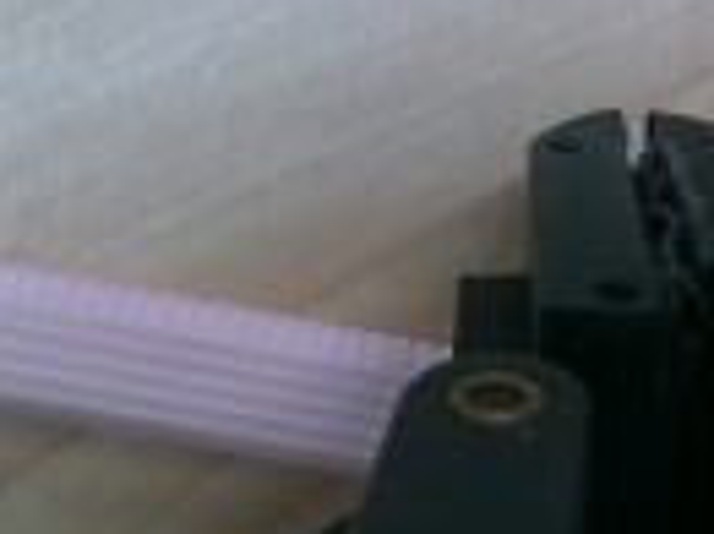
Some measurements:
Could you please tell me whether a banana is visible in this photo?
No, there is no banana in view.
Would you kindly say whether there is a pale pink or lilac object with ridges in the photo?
Yes, a pale pinkish-lilac ridged object is in view.
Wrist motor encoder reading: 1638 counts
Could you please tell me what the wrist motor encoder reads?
1638 counts
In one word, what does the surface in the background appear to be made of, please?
Wood
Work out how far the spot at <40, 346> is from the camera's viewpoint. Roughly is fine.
0.11 meters.
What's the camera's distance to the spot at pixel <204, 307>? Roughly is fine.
0.11 meters.
